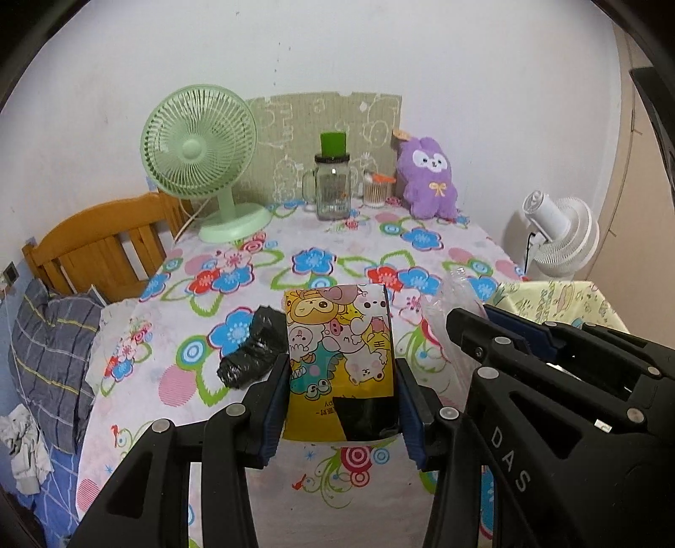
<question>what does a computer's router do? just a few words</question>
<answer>directs data between networks</answer>
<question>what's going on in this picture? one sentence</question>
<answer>a black gripper is holding a yellow cartoon-printed pack over a table with a flowery cloth, with fans, a jar and a purple plush toy in the background.</answer>
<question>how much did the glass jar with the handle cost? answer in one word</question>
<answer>unknown</answer>
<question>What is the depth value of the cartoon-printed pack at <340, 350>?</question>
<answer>10.4 cm.</answer>
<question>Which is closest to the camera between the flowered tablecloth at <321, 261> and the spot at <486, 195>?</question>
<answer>The flowered tablecloth at <321, 261> is in front.</answer>
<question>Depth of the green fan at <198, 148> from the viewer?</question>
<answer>Depth: 31.8 cm.</answer>
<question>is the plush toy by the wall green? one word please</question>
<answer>no</answer>
